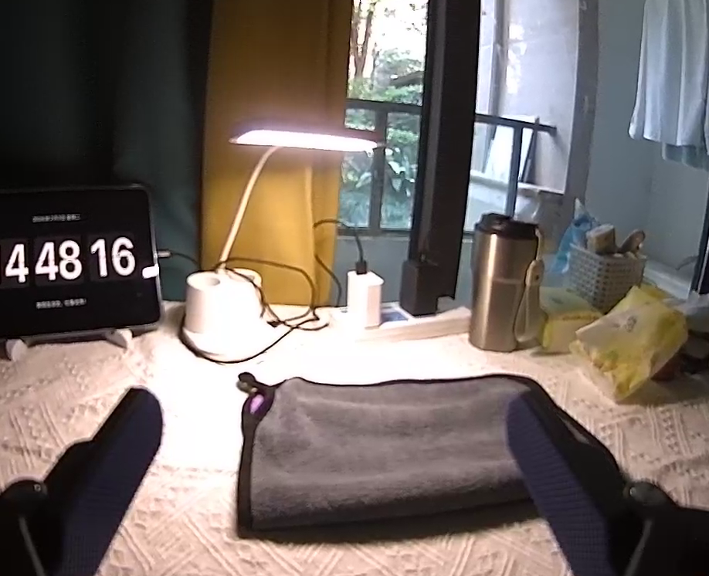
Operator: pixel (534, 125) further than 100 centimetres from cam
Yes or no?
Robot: Yes.
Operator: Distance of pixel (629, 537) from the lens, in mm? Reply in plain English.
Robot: Pixel (629, 537) appears at a camera distance of 67 millimetres.
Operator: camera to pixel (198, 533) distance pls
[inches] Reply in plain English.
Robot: The depth of pixel (198, 533) is 10.8 inches.
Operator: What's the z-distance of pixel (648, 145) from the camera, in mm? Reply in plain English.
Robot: The camera is separated from pixel (648, 145) by 2235 millimetres.
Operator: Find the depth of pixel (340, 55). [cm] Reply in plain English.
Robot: The depth of pixel (340, 55) is 52.8 centimetres.
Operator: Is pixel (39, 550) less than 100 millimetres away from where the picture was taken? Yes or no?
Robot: Yes.
